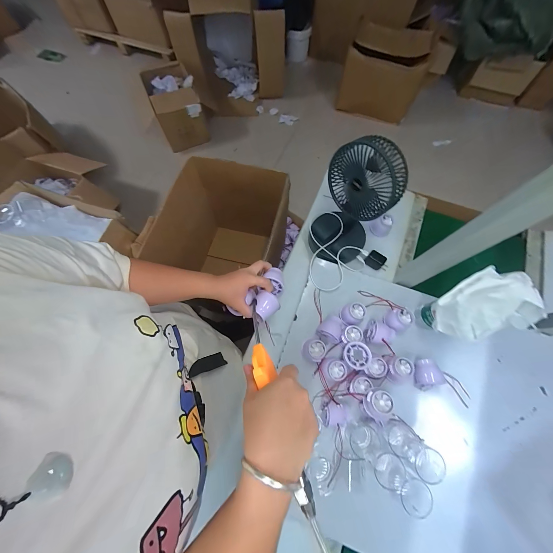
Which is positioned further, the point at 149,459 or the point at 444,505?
the point at 444,505

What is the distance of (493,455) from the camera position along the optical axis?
0.487 metres

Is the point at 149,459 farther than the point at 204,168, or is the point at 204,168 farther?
the point at 204,168

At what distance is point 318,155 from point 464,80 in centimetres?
135.8

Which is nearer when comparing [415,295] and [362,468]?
[362,468]

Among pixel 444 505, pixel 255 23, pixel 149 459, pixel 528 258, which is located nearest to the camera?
pixel 149 459

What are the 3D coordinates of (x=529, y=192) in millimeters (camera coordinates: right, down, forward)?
(342, -114, 317)

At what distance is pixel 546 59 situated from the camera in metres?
1.621

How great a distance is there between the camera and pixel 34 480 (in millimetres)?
154

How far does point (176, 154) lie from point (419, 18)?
209.0 cm

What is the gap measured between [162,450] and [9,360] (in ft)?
0.488

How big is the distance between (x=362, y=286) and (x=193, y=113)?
5.352ft

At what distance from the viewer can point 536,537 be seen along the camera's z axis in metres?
0.433

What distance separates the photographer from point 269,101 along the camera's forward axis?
1.919 metres

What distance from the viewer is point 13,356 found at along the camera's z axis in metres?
0.173

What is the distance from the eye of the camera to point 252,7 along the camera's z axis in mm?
1545

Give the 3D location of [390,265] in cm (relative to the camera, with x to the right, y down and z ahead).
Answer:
(32.0, -2.9, 65.5)

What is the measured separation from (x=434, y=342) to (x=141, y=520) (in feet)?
2.011

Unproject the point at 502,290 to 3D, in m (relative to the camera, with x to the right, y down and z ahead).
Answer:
(0.361, 0.023, 0.374)

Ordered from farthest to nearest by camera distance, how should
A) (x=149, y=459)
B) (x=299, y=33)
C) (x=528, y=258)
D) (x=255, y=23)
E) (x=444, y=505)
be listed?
(x=299, y=33) > (x=255, y=23) > (x=528, y=258) > (x=444, y=505) > (x=149, y=459)

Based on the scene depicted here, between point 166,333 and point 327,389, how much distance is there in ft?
1.252

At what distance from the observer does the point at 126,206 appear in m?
1.793

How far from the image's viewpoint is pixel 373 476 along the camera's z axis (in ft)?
1.542
